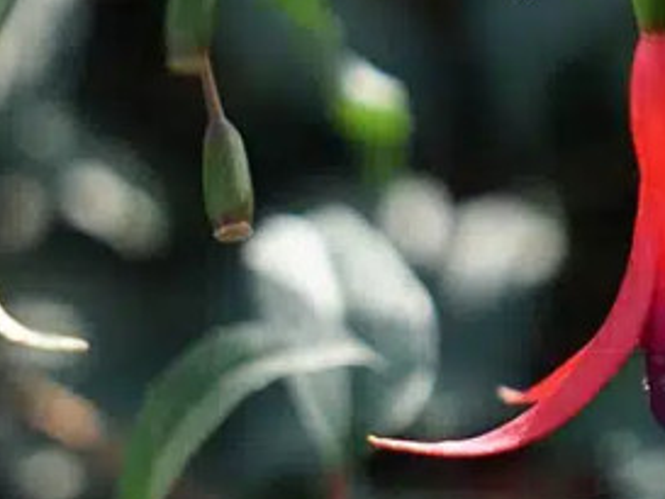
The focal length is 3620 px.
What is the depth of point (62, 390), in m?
0.389
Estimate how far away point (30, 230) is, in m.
0.412
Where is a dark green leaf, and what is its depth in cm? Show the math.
Pixel: (210, 402)
Edge pixels: (120, 478), (349, 339)
Span in pixels = sqrt((349 - 120)^2 + (478 - 339)^2) = 268 px
True span ≈ 2.1 cm
Distance from the camera = focal length * true span / span in pixels = 3620 * 2.1 / 268 = 28.4 cm
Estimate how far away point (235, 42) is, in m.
0.431
